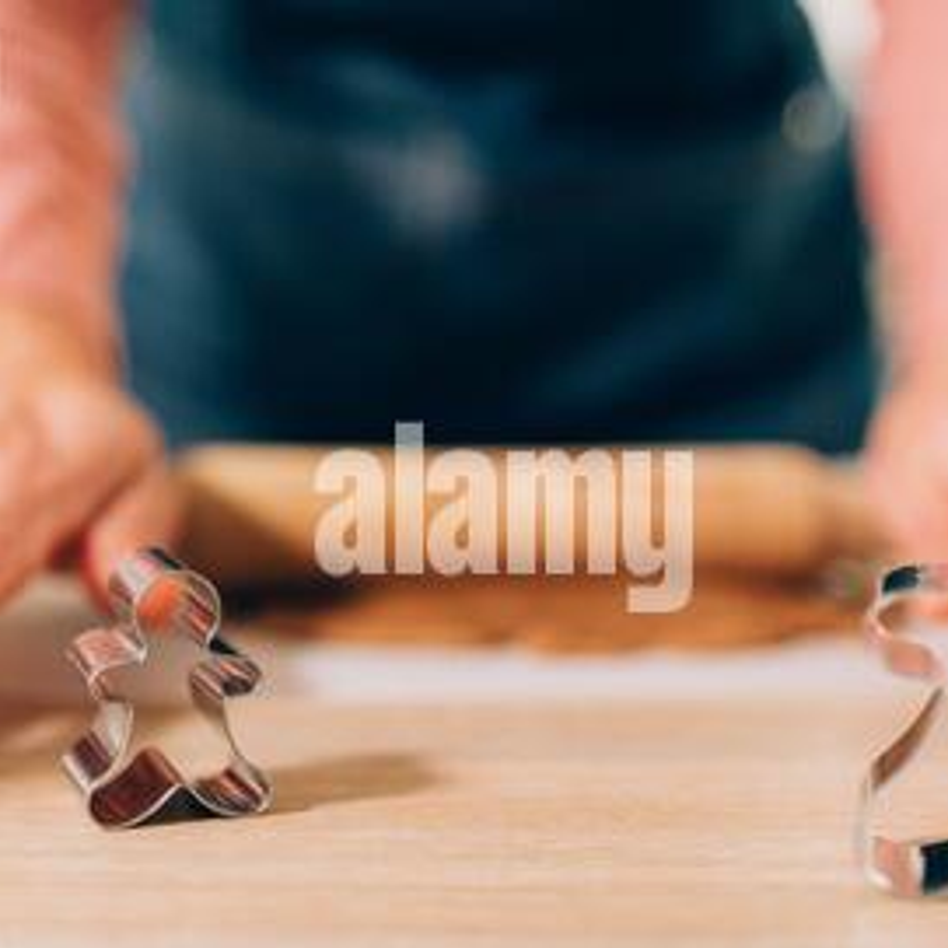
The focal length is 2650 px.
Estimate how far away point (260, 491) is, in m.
0.912
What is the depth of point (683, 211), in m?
1.098
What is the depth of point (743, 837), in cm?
69.5
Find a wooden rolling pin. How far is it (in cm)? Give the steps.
Location: (725, 508)
Endpoints: (194, 508), (865, 508)
Size in pixels = 865 - 194 = 671 px
Actual size ≈ 23.3 cm
Distance = focal length · actual size / size in pixels = 2650 · 23.3 / 671 = 92.0 cm
